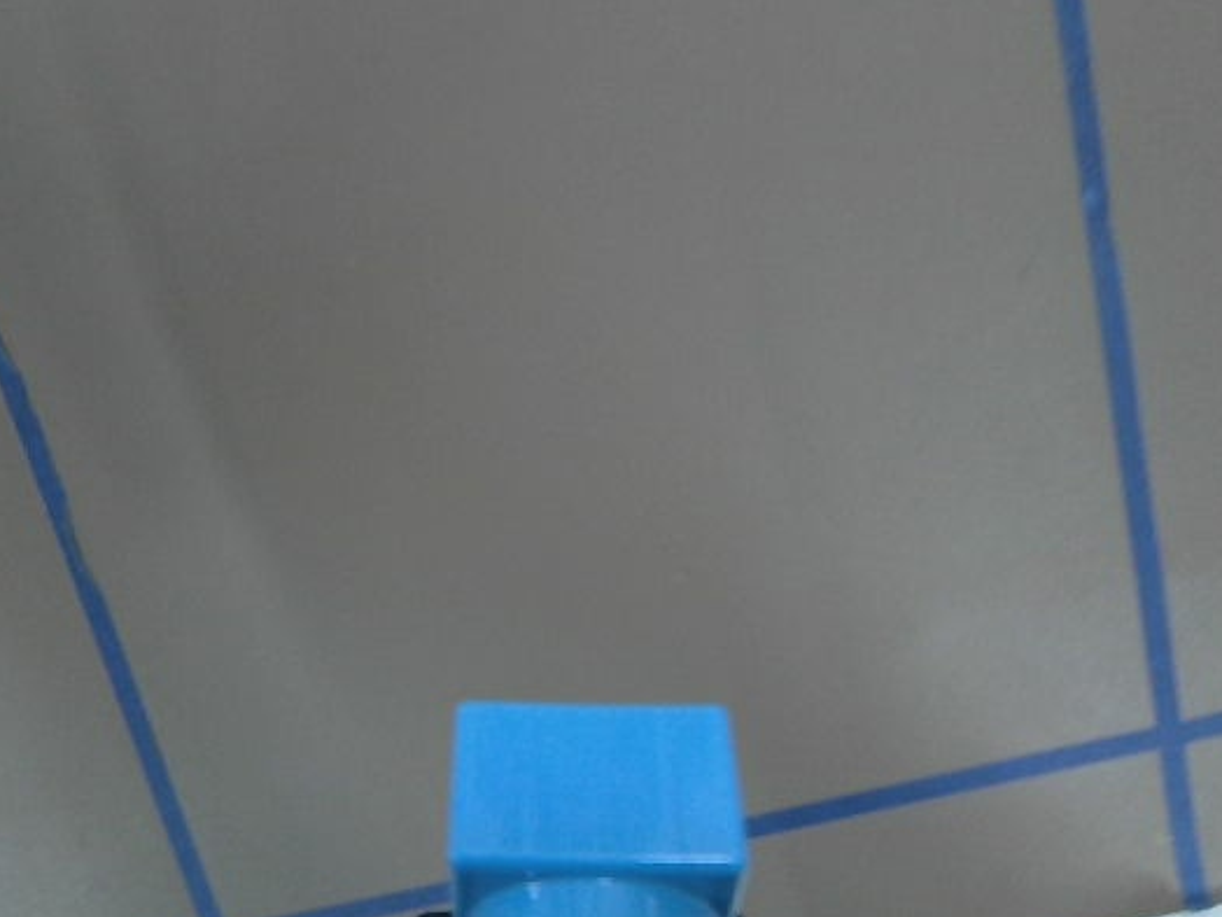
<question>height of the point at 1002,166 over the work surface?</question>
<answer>approx. 0.0 cm</answer>
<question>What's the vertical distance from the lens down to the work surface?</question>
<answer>approx. 39.4 cm</answer>
